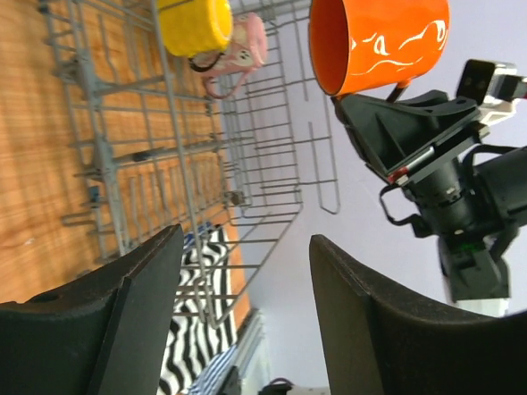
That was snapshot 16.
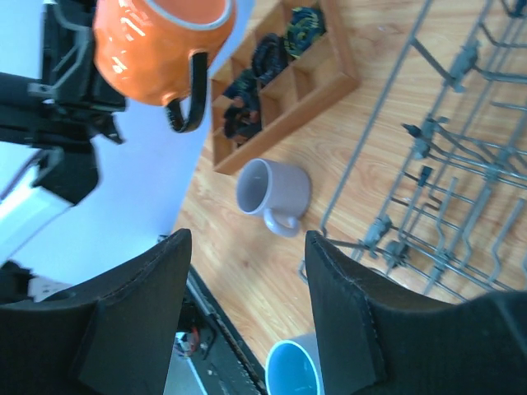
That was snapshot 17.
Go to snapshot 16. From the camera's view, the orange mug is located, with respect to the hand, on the right.
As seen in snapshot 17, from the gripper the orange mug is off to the left.
